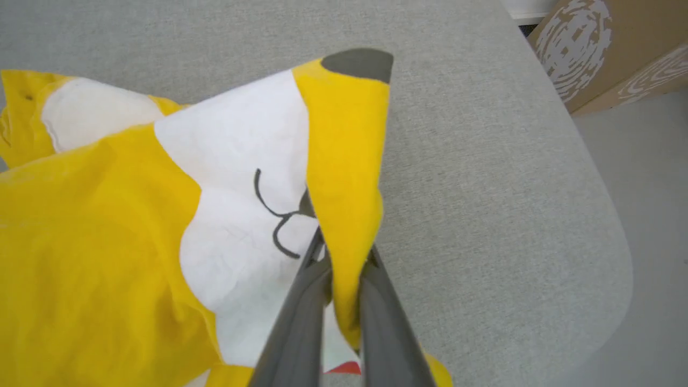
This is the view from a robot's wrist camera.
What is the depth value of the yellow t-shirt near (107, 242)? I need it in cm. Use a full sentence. The yellow t-shirt near (107, 242) appears at a camera distance of 12.6 centimeters.
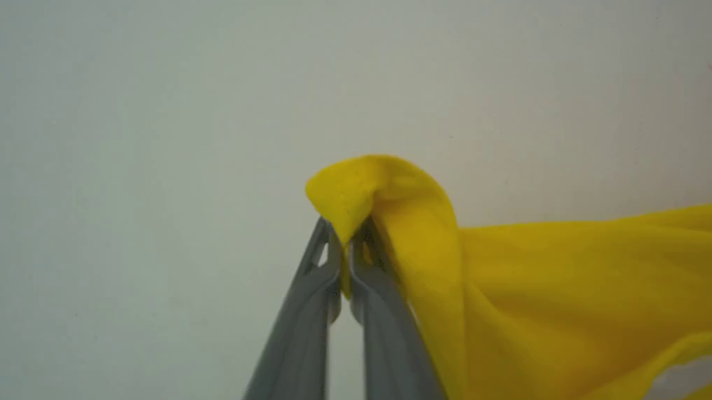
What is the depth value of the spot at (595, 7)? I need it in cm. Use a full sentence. The spot at (595, 7) appears at a camera distance of 18.4 centimeters.
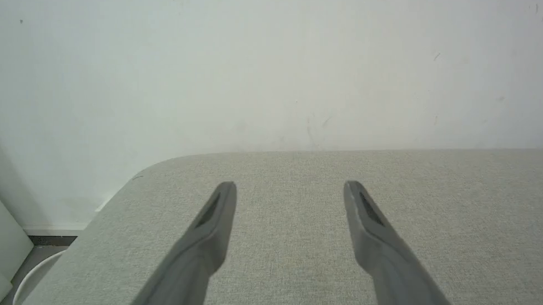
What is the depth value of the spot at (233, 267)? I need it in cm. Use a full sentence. The spot at (233, 267) appears at a camera distance of 25.0 centimeters.
